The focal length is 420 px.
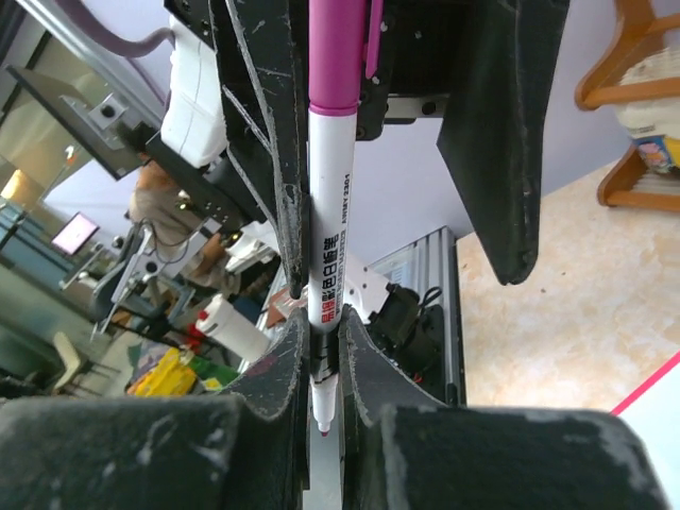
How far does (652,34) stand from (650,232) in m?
0.24

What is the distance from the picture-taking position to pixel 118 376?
13.543 feet

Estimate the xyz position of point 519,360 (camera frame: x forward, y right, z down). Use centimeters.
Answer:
(52.1, 22.5, 12.8)

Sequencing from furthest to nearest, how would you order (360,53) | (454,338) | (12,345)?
(12,345) > (454,338) > (360,53)

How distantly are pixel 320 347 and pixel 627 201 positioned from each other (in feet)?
1.93

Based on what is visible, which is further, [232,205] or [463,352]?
[463,352]

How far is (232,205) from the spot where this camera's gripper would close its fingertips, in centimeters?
38.3

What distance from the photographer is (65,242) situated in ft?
10.54

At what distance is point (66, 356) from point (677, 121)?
4.93 meters

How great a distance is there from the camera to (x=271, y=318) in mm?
1053

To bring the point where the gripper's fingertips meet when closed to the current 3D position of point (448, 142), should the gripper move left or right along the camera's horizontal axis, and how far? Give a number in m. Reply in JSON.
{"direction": "right", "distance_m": 0.043}

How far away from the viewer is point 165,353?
3.39 metres

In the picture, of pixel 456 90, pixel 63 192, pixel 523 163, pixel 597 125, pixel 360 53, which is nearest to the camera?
pixel 360 53

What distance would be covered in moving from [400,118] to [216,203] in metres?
0.37

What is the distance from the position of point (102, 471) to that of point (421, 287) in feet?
2.44

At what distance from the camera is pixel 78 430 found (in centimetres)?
3.3

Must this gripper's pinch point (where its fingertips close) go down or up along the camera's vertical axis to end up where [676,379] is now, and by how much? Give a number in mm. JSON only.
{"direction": "down", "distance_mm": 65}

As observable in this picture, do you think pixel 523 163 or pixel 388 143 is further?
pixel 388 143

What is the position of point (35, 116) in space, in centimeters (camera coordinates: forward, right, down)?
(385.9, -285.5, -133.5)

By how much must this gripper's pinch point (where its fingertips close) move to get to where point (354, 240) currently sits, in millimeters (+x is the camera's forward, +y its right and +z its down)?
(746, 35, -59)

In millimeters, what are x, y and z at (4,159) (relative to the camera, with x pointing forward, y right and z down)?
(3925, -3198, -942)

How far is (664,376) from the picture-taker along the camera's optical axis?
300mm

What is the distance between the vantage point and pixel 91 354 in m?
4.35

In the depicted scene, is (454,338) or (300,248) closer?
(300,248)

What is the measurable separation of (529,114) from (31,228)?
5.07 metres

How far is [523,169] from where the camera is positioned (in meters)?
0.11

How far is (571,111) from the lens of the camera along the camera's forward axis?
2.127 ft
